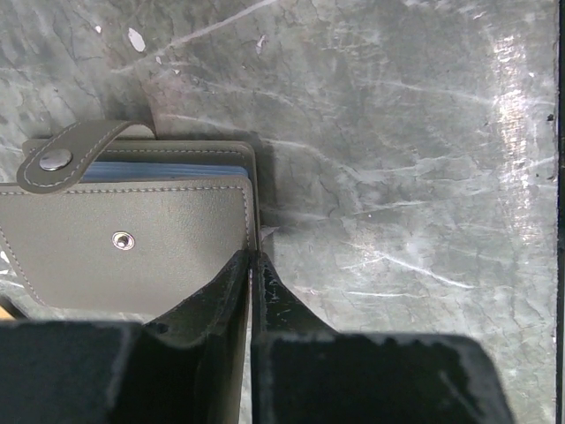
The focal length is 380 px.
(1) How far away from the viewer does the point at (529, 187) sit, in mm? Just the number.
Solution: 136
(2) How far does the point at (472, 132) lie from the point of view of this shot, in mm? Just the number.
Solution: 131
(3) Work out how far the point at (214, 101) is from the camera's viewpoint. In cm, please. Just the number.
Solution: 14.2
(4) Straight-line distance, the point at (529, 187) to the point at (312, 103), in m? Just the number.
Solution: 0.082
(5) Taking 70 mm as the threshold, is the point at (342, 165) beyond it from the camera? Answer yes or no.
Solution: yes
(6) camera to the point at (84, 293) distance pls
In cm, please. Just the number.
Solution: 16.1
